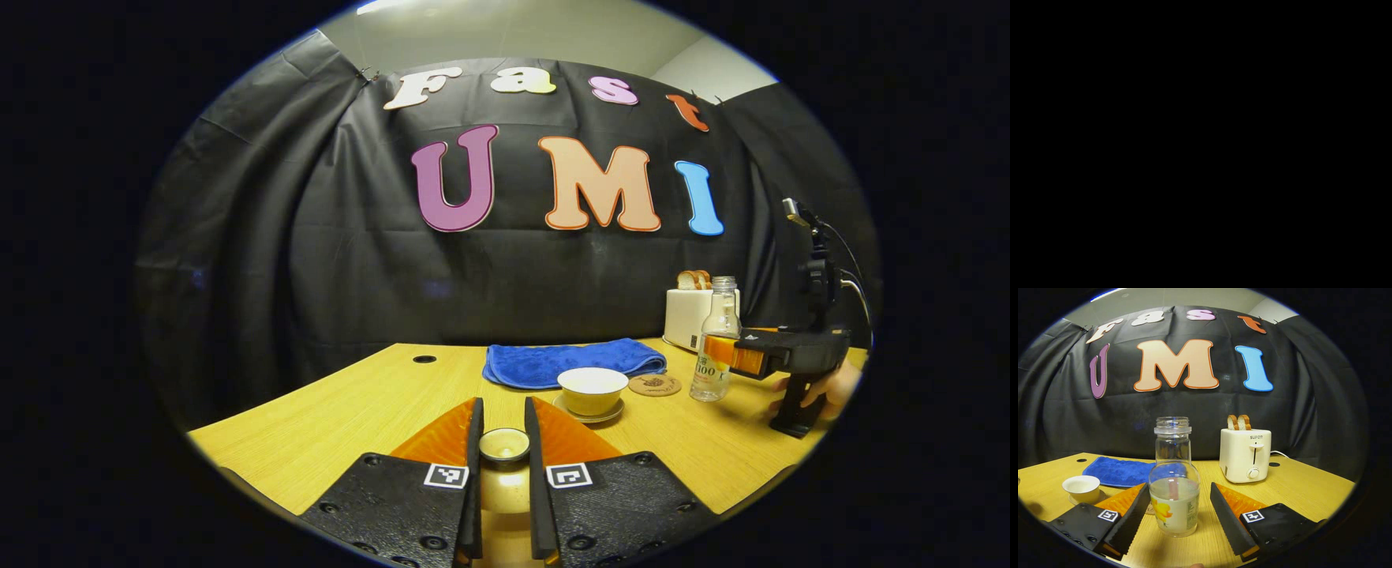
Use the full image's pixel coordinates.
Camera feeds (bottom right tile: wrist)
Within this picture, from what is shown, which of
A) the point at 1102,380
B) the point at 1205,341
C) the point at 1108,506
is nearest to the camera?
the point at 1108,506

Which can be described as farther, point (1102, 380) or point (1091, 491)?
point (1102, 380)

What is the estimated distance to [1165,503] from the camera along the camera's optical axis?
0.101 m

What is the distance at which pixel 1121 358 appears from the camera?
0.432 meters

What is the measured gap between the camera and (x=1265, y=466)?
0.309m

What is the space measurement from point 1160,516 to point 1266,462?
0.305 meters

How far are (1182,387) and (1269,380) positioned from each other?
17.28 inches

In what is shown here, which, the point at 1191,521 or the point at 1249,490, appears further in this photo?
the point at 1249,490

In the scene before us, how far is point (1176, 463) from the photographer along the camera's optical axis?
114mm

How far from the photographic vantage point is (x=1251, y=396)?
527 mm

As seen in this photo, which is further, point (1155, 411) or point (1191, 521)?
point (1155, 411)

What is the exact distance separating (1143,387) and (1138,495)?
0.513m

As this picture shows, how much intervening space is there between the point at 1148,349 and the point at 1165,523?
0.711 meters

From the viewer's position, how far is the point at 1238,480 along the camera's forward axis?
1.036ft

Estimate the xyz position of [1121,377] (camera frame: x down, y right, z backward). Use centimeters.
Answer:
(-29.3, -39.4, -45.6)

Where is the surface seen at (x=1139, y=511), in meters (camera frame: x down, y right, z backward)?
(0.093, -0.058, -0.080)

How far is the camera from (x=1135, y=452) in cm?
51.7

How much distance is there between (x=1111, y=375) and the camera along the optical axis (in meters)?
0.431

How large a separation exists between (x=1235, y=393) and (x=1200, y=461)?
395 millimetres

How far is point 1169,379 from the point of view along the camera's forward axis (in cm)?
47.9

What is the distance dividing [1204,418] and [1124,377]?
45.5cm

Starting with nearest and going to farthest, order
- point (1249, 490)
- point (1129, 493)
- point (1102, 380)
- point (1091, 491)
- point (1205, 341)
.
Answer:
point (1129, 493)
point (1091, 491)
point (1249, 490)
point (1102, 380)
point (1205, 341)

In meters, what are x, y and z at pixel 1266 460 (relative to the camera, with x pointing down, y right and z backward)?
(0.099, 0.177, -0.308)
